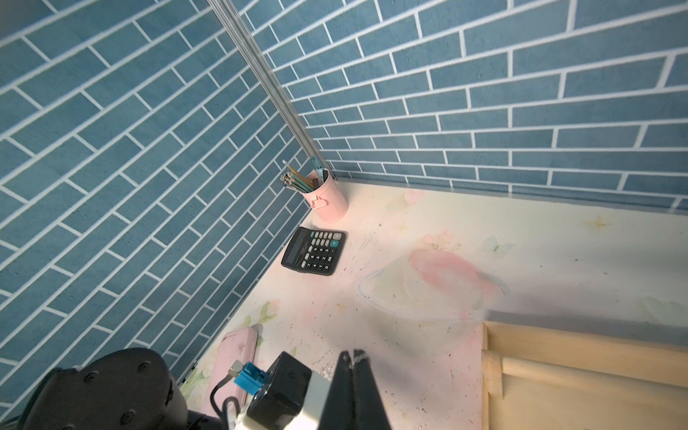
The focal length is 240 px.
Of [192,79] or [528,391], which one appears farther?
[192,79]

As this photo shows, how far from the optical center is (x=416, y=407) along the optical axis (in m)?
0.356

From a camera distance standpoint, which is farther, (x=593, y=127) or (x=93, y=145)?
(x=93, y=145)

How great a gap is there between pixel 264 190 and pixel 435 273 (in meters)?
0.522

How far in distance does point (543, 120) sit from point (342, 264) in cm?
45.5

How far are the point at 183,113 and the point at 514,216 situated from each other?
731 mm

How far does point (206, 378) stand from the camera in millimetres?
560

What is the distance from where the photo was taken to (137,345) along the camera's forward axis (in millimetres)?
562

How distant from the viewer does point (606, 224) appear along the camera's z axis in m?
0.391

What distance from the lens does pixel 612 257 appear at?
36.1cm

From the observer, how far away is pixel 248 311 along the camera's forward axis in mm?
631

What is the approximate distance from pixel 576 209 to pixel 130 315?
92.2 centimetres

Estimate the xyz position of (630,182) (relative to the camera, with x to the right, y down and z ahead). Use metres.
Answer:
(0.451, -0.061, 0.383)

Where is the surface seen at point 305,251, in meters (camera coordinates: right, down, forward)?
(-0.108, 0.070, 0.631)

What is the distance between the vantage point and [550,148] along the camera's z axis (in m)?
0.412

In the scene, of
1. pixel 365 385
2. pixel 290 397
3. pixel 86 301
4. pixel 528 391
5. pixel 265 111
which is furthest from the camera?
pixel 265 111

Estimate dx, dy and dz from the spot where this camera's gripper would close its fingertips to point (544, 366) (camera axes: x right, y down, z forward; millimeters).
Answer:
(173, 68, 117)

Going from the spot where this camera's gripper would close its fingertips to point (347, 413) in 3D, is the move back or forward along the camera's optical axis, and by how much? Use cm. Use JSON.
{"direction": "back", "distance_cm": 3.0}

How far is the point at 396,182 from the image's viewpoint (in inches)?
27.39

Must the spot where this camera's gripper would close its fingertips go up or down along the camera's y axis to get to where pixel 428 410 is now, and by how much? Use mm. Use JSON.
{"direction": "down", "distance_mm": 201}

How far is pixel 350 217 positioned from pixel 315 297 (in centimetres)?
22.5

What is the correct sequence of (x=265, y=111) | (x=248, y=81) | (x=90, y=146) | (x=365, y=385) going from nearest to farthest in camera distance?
1. (x=365, y=385)
2. (x=90, y=146)
3. (x=248, y=81)
4. (x=265, y=111)

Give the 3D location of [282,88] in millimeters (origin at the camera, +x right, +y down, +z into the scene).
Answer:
(-179, -349, 672)

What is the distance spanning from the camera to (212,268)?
652 millimetres

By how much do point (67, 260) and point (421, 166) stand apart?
758mm

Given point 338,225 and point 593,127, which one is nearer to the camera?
point 593,127

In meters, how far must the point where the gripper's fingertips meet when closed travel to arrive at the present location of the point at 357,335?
0.397
